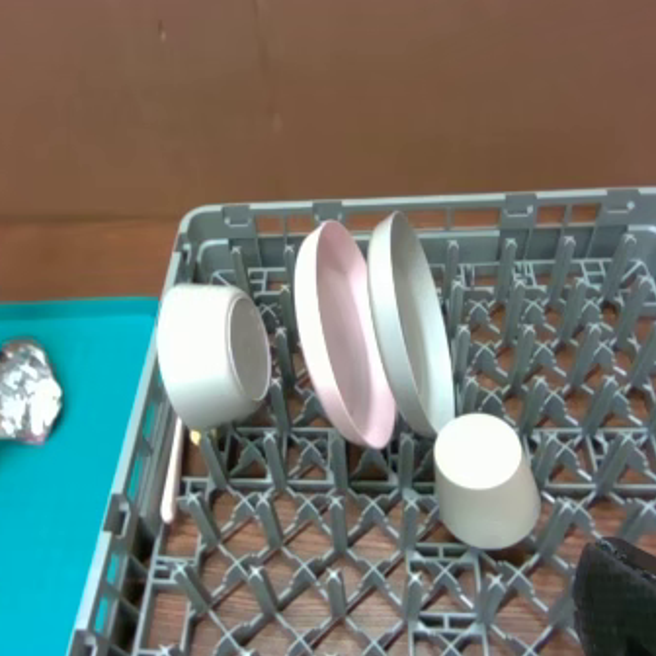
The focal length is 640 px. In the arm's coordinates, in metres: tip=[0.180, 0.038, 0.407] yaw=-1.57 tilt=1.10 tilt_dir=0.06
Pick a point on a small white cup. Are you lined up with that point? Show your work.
Small white cup: at (211, 328)
Where the gripper would land if it went straight down: below the picture
Offset right in the picture ≈ -0.078 m
Offset up in the picture ≈ 0.252 m
Picture right, in the arm's axes = (cos(yaw), sin(yaw)) = (cos(-1.57), sin(-1.57)) = (0.001, -1.000)
Picture up, in the arm's axes = (-sin(yaw), cos(yaw)) = (1.000, 0.001)
Move = offset right × picture right + offset up × picture up = -0.078 × (0.001, -1.000) + 0.252 × (1.000, 0.001) = (0.252, 0.078) m
New position = tip + move = (0.180, 0.038) + (0.252, 0.078) = (0.432, 0.116) m
Length of the move = √(0.252² + 0.078²) = 0.264 m
Lined up (within 0.02 m)? 0.264 ≥ 0.02, so no
